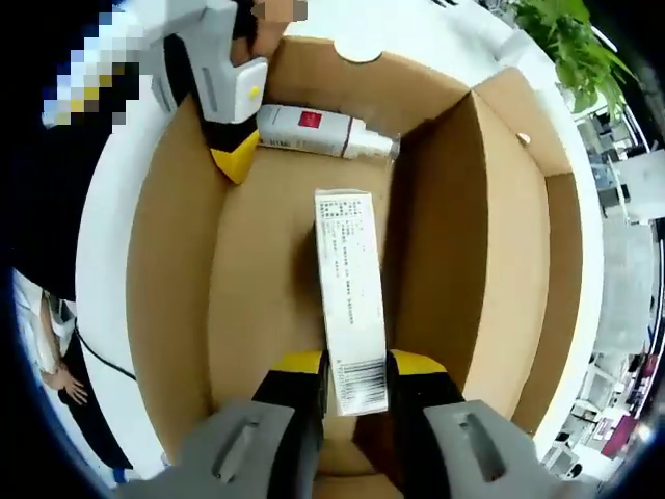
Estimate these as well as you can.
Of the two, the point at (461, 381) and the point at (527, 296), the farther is the point at (527, 296).
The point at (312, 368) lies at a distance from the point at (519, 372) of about 17 cm.
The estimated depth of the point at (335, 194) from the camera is 10 cm.
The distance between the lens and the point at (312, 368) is 9 cm.
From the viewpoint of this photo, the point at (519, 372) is 12 cm away.
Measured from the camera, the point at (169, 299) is 9 cm away.
